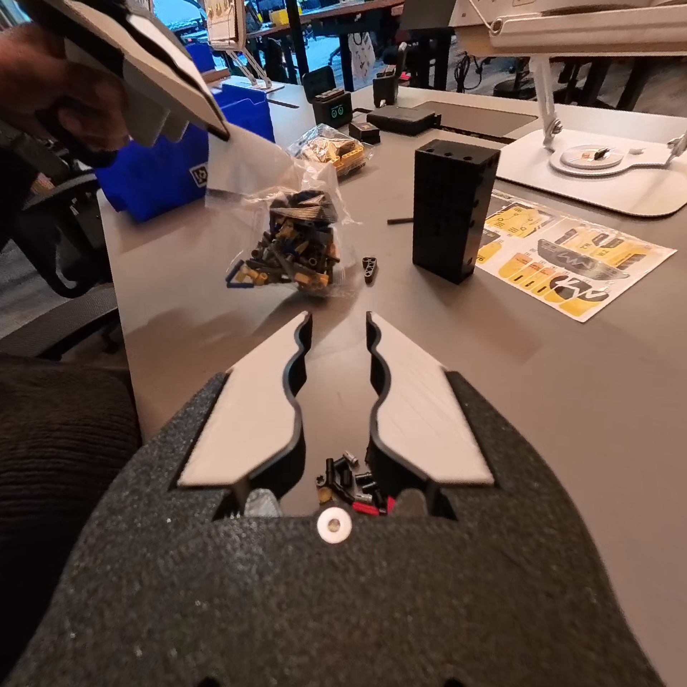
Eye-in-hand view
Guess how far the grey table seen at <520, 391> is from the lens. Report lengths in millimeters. about 198 mm
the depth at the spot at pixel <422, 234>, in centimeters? about 26.7 cm
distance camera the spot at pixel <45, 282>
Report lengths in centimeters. about 190.7 cm
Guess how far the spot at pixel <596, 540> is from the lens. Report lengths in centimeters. about 14.4 cm
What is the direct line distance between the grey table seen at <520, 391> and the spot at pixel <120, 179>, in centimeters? about 57.0 cm
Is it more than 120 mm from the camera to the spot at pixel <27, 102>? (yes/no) yes
